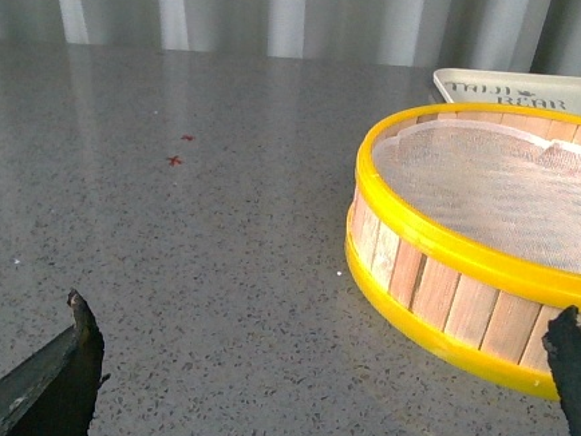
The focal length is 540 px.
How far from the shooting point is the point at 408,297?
10.62 inches

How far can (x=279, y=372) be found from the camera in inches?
9.84

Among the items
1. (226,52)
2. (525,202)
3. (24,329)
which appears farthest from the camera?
(226,52)

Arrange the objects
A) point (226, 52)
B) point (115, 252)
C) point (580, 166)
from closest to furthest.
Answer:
point (115, 252) → point (580, 166) → point (226, 52)

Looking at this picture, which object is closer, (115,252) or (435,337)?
(435,337)

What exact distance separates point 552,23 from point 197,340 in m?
0.684

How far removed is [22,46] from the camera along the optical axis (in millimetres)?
729

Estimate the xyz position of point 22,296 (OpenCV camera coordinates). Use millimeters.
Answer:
(-145, 42, 283)

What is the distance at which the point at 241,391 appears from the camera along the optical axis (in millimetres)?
239

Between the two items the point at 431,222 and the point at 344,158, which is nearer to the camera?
the point at 431,222

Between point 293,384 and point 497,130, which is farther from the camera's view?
point 497,130

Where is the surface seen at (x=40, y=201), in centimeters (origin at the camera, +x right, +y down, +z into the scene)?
(-17.6, -1.2, 36.9)

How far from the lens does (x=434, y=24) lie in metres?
0.690

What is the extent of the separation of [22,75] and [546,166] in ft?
1.853

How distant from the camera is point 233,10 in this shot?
28.18 inches

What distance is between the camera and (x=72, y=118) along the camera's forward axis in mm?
505

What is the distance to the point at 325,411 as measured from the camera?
0.765 feet

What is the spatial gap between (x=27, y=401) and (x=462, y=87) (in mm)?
674

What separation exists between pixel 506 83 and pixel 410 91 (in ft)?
0.464

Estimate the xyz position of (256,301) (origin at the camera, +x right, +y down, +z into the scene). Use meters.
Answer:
(-0.019, 0.046, 0.292)

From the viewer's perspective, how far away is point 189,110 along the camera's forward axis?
54.2 cm

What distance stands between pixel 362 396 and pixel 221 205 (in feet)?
0.601

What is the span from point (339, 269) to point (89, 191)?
7.61 inches
